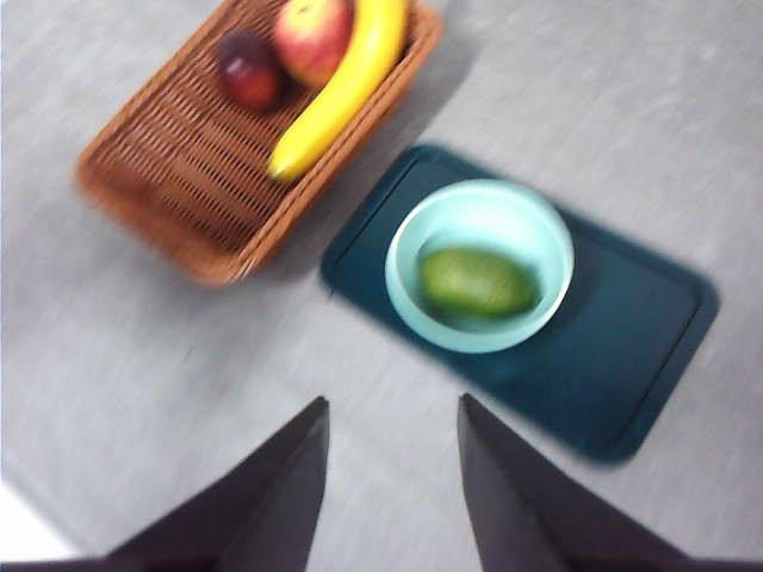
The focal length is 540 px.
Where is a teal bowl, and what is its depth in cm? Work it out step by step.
Pixel: (479, 217)
Edge pixels: (401, 226), (558, 304)
Span in the image = sqrt((558 - 401)^2 + (304 - 226)^2) = 175 px
Physical span: about 11.9 cm
Depth = focal length * physical span / span in the image = 540 * 11.9 / 175 = 36.7 cm
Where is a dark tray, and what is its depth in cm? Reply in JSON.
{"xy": [632, 358], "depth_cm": 37.6}
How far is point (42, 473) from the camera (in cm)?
41.4
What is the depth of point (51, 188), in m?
0.515
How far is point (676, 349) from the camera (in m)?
0.371
